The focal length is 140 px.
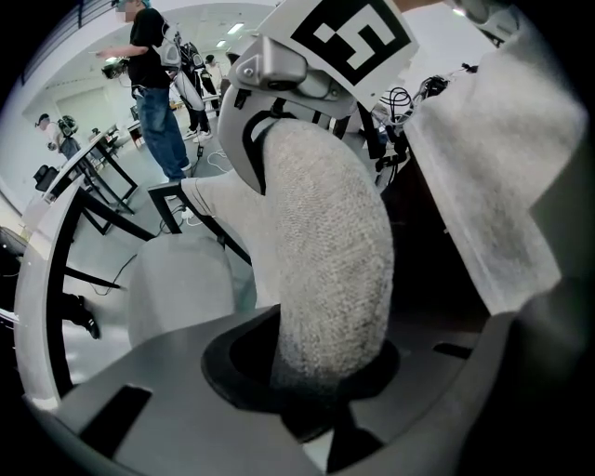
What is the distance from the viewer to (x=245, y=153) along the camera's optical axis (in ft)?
0.378

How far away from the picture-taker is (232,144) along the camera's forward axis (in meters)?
0.105

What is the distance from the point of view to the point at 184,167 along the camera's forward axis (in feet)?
3.974

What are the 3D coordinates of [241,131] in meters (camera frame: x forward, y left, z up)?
(0.097, 0.047, 0.090)

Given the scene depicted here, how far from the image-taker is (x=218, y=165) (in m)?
1.326

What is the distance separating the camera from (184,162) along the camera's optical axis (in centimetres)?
116.9

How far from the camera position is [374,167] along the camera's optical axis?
173.8 centimetres

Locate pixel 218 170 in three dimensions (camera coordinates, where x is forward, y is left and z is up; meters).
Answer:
(1.279, 0.826, 0.712)

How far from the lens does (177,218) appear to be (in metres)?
0.971

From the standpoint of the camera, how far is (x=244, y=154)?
0.116 meters

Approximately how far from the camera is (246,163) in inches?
4.88
